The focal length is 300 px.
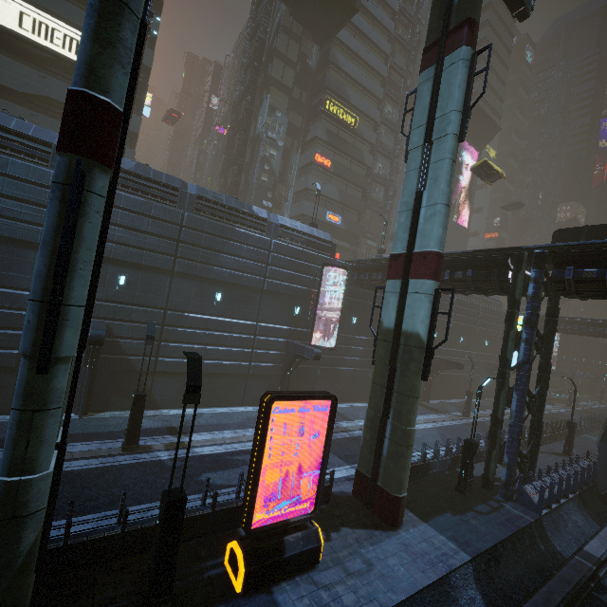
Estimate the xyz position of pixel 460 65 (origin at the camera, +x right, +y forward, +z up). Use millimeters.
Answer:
(5931, 11469, 8978)

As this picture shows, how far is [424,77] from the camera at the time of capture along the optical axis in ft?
42.1

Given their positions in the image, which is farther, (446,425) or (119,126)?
(446,425)

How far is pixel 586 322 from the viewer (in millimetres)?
35344

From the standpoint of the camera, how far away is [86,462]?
1184cm

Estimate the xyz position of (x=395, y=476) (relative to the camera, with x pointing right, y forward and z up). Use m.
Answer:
(3.34, 10.98, -6.26)

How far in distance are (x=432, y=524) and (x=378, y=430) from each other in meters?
4.09

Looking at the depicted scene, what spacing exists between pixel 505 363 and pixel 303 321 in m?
13.3

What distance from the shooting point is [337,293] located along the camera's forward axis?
25125 mm

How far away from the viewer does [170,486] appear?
22.9 feet

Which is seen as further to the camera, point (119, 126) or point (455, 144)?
point (455, 144)

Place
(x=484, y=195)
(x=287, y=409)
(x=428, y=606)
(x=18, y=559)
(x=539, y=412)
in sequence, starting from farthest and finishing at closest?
(x=484, y=195) → (x=287, y=409) → (x=539, y=412) → (x=428, y=606) → (x=18, y=559)

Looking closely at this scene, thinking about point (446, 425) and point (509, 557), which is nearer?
point (509, 557)

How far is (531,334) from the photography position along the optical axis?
14.6 metres

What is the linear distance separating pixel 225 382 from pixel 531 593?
1698 centimetres

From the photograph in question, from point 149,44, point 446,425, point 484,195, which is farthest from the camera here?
point 484,195

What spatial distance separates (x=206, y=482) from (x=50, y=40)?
107 ft

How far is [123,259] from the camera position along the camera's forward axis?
1656 centimetres

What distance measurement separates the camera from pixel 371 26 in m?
37.7

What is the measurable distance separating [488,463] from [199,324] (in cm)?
1754

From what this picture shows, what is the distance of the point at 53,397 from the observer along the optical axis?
5.26 meters

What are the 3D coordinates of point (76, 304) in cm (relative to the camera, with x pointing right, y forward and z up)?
(-400, 534, -3)

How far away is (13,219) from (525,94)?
105922 millimetres
